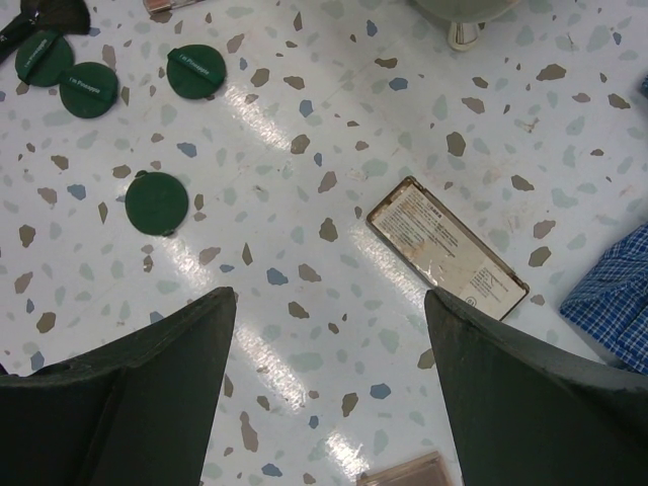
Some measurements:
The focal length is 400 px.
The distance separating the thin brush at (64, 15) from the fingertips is 39 cm.
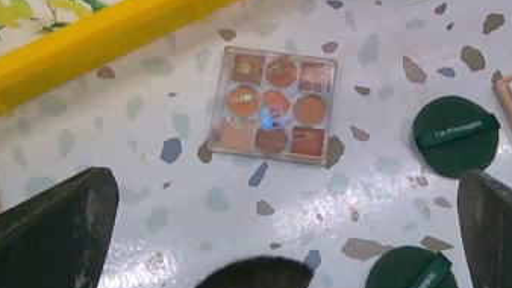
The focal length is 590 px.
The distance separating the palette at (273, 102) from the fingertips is 21 cm.
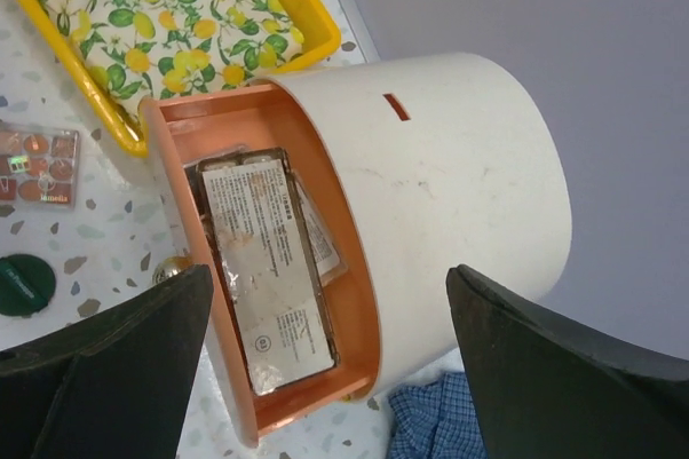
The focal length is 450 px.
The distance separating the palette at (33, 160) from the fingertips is 35 cm.
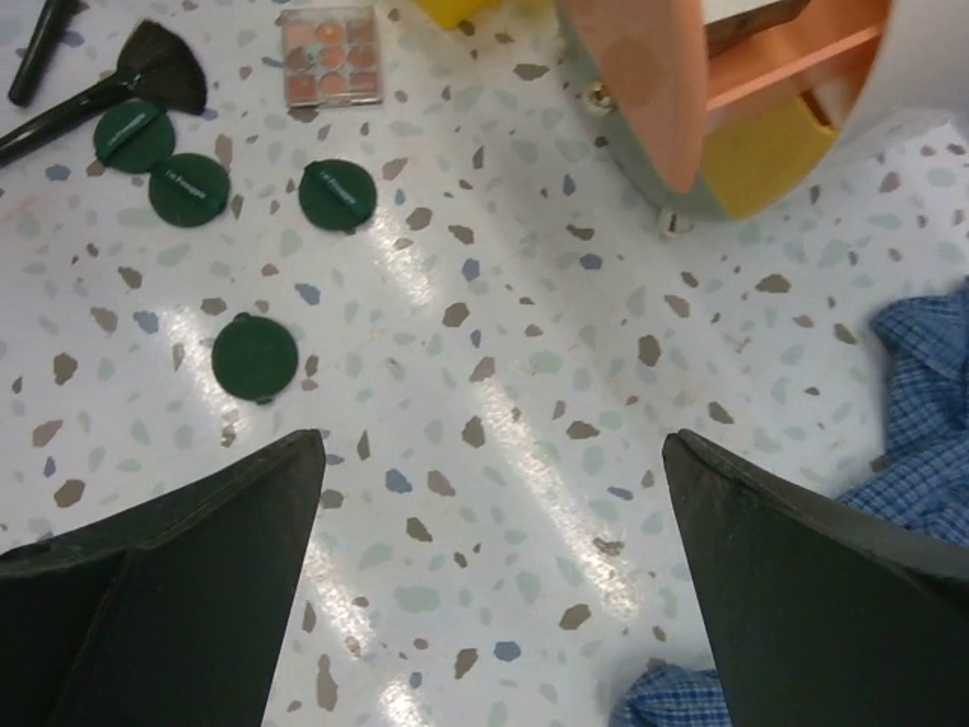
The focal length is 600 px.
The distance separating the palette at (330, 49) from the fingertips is 37 cm.
